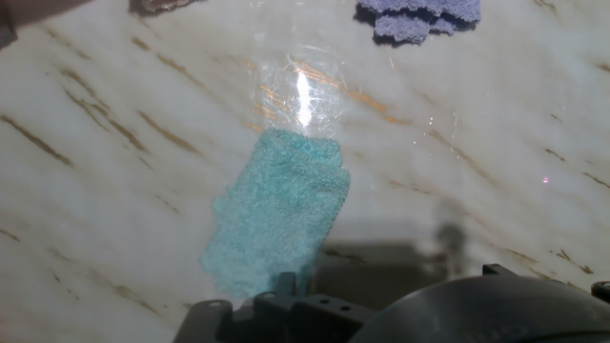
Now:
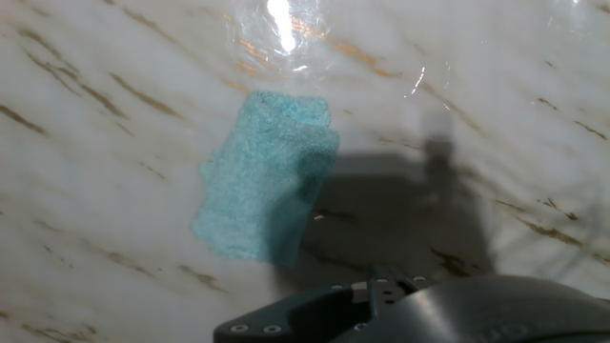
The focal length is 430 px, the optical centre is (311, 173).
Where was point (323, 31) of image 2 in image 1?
[338, 80]
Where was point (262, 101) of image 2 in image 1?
[277, 136]
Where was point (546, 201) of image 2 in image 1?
[559, 253]
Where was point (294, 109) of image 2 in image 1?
[308, 147]
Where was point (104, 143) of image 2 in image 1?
[125, 175]
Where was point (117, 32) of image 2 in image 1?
[149, 75]
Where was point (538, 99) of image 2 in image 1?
[544, 150]
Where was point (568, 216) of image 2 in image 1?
[583, 270]
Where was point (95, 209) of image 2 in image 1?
[108, 240]
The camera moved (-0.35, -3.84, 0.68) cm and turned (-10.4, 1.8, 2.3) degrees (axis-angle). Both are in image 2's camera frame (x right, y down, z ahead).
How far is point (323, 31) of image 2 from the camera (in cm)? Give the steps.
Match in image 1: (338, 80)
Lens distortion: small
With the camera's turn undone = (338, 80) rotated by (10.4, -1.8, -2.3) degrees = (320, -7)
Shift in y = -7 - 31 = -38 px
Pixels from centre = -7 - 173 = -180 px
Depth = (focal length * move down - pixels from centre * move ahead) / shift = (430 * (-3.84) - (-180) * 0.68) / (-38) = (-1651.2 - (-122.4)) / (-38) = -1528.8 / (-38) = 40.2 cm
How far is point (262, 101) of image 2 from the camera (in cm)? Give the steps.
Match in image 1: (277, 136)
Lens distortion: small
With the camera's turn undone = (277, 136) rotated by (10.4, -1.8, -2.3) degrees = (259, 57)
Shift in y = 57 - 101 = -44 px
Pixels from centre = 57 - 173 = -116 px
Depth = (focal length * move down - pixels from centre * move ahead) / shift = (430 * (-3.84) - (-116) * 0.68) / (-44) = (-1651.2 - (-78.88)) / (-44) = -1572.32 / (-44) = 35.7 cm
